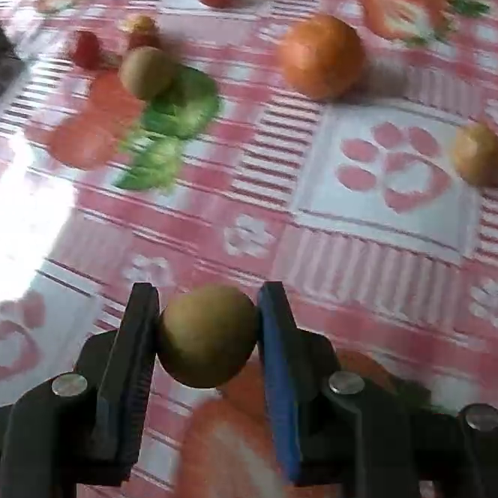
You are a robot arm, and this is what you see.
Is the tan round fruit at column 147, row 70's width under 49 millimeters? Answer yes or no.
=> yes
Distance of the orange fruit at column 322, row 56 from the lens in mm? Just the number.
=> 188
Which would the camera see as farther away: the small brownish-yellow fruit at column 209, row 324 or the tan round fruit at column 147, row 70?
=> tan round fruit
